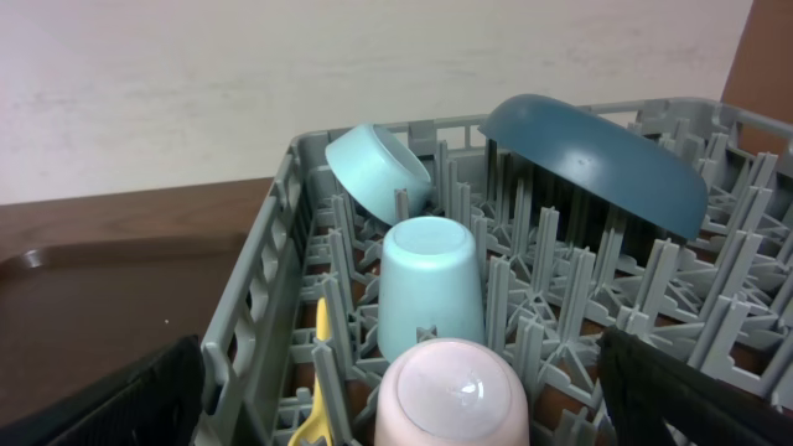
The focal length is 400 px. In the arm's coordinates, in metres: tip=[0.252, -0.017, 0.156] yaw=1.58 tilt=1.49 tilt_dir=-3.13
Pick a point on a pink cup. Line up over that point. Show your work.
Pink cup: at (452, 395)
Spot straight below the gripper: below the image
Offset right in the image: about 0.017 m
Offset up in the image: about 0.034 m
Image right, in the arm's axes = (cos(yaw), sin(yaw)) = (cos(1.58), sin(1.58)) = (-0.009, 1.000)
Image up, in the arm's axes = (-sin(yaw), cos(yaw)) = (-1.000, -0.009)
Move = offset right * image right + offset up * image up = 0.017 * (-0.009, 1.000) + 0.034 * (-1.000, -0.009) = (-0.034, 0.017) m
Goal = tip + move = (0.252, -0.017) + (-0.034, 0.017) = (0.218, 0.000) m
Length of the move = sqrt((-0.034)^2 + 0.017^2) = 0.038 m
Already lined up (within 0.02 m)? 0.038 >= 0.02, so no
